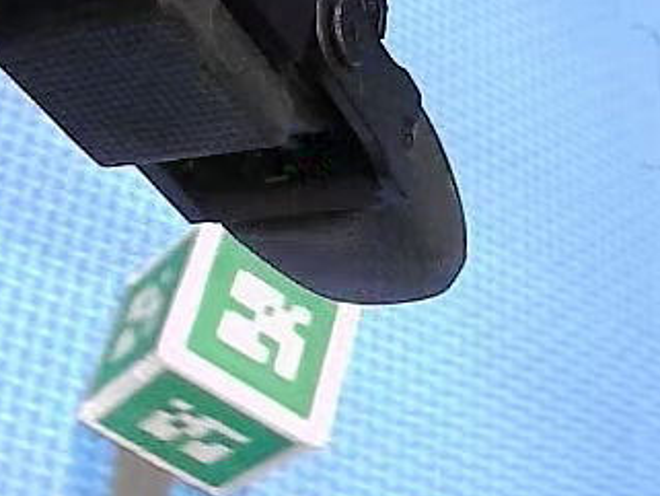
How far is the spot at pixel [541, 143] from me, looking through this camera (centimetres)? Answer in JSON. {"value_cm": 36.9}
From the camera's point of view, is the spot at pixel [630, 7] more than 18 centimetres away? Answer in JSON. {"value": true}
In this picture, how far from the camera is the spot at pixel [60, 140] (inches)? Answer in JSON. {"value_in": 10.8}
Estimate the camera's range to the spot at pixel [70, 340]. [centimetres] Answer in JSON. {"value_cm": 25.7}
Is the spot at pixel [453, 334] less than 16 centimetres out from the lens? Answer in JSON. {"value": false}
